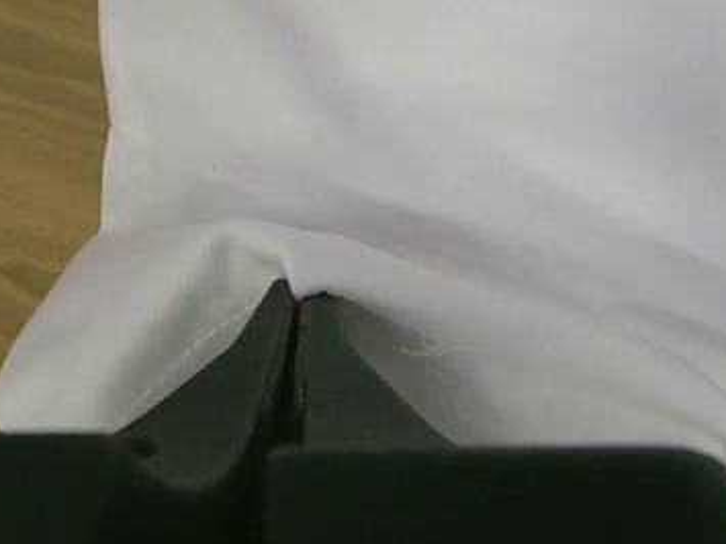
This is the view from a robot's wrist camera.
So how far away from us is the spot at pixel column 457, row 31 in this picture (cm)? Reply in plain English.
The spot at pixel column 457, row 31 has a depth from the camera of 19.0 cm.
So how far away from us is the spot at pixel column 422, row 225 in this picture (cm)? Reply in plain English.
The spot at pixel column 422, row 225 has a depth from the camera of 20.4 cm.
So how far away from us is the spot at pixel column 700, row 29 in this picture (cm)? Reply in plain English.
The spot at pixel column 700, row 29 has a depth from the camera of 17.6 cm.
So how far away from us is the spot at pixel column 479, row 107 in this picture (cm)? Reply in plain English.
The spot at pixel column 479, row 107 has a depth from the camera of 19.2 cm.
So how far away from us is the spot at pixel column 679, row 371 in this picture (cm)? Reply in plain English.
The spot at pixel column 679, row 371 has a depth from the camera of 19.7 cm.
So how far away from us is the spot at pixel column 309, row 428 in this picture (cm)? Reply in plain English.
The spot at pixel column 309, row 428 has a depth from the camera of 8.4 cm.
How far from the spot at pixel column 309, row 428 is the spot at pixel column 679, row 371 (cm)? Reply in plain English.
The direct distance between the spot at pixel column 679, row 371 and the spot at pixel column 309, row 428 works out to 14.0 cm.
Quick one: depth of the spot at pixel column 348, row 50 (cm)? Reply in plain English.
From the lens, the spot at pixel column 348, row 50 is about 19.6 cm away.
